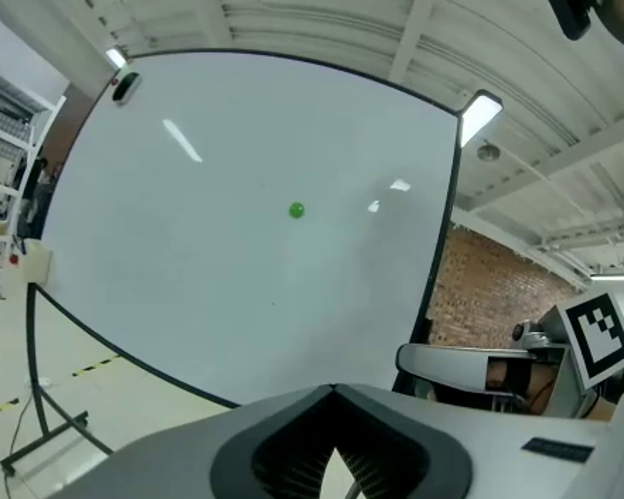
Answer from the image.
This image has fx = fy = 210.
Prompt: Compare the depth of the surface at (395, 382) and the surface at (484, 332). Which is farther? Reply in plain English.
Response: From the camera's viewpoint, the farther of the surface at (395, 382) and the surface at (484, 332) is the surface at (484, 332).

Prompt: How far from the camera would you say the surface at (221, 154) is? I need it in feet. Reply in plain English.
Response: The estimated depth of the surface at (221, 154) from the camera is 1.5ft.

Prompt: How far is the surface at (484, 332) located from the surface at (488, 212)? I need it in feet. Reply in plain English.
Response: Straight-line distance, the surface at (484, 332) to the surface at (488, 212): 6.6ft.

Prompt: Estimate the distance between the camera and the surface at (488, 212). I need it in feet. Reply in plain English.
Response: The z-distance from the camera to the surface at (488, 212) is 9.5ft.

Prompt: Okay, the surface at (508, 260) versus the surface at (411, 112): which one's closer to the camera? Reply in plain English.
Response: Between the surface at (411, 112) and the surface at (508, 260), the nearer to the camera turns out to be the surface at (411, 112).

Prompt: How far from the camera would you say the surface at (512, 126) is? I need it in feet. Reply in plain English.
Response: The z-distance from the camera to the surface at (512, 126) is 4.4ft.

